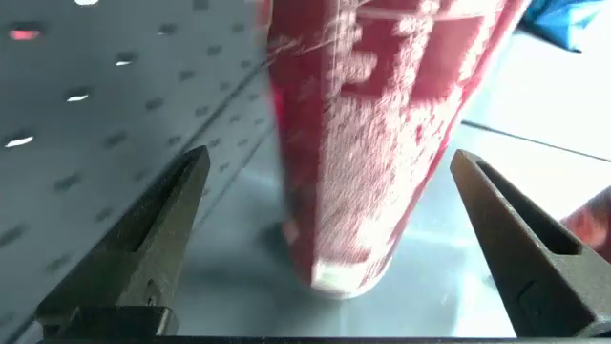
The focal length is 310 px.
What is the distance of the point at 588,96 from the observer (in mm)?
276

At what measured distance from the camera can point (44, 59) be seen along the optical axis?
0.095 m

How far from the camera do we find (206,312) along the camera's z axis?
0.551 ft

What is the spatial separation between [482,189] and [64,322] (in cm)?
11.6

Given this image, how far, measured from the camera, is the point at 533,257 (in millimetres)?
80

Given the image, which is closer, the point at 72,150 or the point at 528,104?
the point at 72,150

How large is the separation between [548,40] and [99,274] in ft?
1.417

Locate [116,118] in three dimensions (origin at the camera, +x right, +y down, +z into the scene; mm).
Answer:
(-74, -22, 125)

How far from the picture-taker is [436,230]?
0.656 feet

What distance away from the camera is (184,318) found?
6.58 inches

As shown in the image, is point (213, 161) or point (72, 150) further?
point (213, 161)

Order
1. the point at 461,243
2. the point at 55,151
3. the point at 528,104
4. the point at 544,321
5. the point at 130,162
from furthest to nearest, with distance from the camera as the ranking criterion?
1. the point at 528,104
2. the point at 461,243
3. the point at 130,162
4. the point at 55,151
5. the point at 544,321

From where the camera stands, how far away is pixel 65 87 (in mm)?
103

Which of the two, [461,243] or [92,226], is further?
[461,243]

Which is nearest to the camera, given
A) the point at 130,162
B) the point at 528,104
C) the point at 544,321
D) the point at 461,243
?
the point at 544,321

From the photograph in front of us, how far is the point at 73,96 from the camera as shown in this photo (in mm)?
106

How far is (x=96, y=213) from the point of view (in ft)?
0.425

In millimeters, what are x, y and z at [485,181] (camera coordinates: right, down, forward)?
(59, 2, 103)

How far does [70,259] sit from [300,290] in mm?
108

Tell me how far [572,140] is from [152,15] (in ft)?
0.971

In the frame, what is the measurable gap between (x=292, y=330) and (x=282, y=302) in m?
0.015

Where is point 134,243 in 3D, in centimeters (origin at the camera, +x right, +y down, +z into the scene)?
(-4.4, 1.8, 8.1)

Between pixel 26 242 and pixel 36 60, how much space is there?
60 mm
